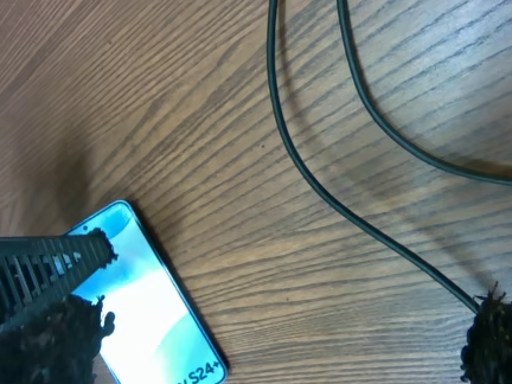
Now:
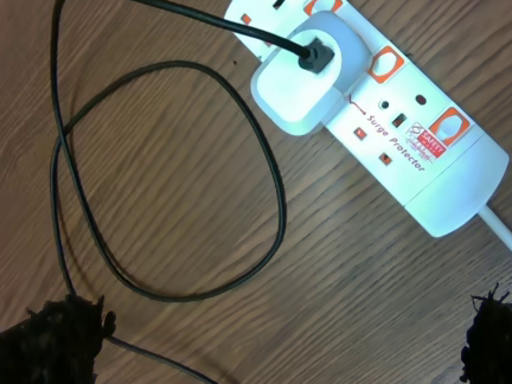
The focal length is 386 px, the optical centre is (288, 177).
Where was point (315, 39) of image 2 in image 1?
out of view
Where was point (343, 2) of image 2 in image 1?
out of view
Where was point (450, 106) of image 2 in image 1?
out of view
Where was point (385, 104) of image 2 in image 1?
out of view
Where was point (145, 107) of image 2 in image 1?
out of view
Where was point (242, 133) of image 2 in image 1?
out of view
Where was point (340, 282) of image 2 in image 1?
out of view
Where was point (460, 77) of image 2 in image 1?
out of view
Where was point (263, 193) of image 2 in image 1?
out of view
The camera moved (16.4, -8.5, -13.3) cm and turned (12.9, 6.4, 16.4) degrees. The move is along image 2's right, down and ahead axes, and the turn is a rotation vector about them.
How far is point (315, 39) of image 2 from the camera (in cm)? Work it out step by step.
In image 1: out of view, so can't triangulate
Depth by eye ≈ 21.1 cm
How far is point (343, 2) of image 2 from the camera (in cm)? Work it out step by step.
In image 1: out of view, so can't triangulate
Depth by eye ≈ 24.3 cm
